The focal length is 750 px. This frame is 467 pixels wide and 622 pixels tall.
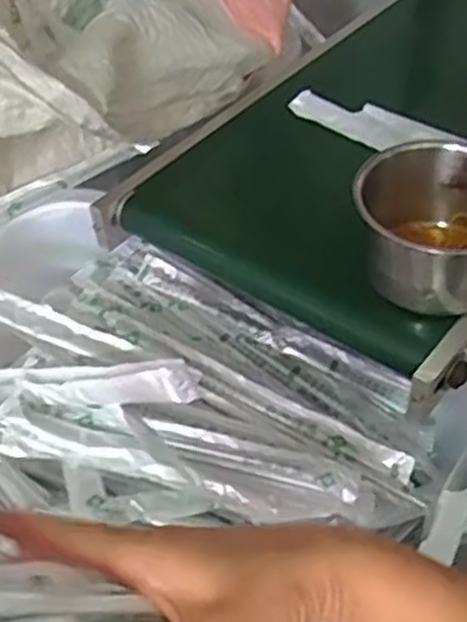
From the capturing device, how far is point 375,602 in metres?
0.280

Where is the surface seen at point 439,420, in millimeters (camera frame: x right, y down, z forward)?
(191, 102, 692)

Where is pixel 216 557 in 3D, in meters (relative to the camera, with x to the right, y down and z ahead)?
(-0.007, 0.094, 0.282)

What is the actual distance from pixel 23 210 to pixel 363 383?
0.364 meters

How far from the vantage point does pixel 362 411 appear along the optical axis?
66.6 cm

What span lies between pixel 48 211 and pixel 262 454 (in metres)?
0.330

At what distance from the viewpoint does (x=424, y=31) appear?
1.013 m

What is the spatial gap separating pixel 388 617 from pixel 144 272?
478mm

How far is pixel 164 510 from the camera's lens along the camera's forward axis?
552mm

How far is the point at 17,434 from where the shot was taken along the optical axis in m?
0.576

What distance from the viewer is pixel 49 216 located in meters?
0.737

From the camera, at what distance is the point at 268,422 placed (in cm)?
61.9

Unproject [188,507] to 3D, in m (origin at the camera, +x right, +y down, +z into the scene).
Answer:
(-0.033, 0.148, 0.558)

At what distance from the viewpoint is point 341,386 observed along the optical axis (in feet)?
2.213

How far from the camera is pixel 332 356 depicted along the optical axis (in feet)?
2.232

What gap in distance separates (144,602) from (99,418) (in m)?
0.332

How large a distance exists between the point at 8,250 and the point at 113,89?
0.652 feet

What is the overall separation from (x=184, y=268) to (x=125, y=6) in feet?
0.781
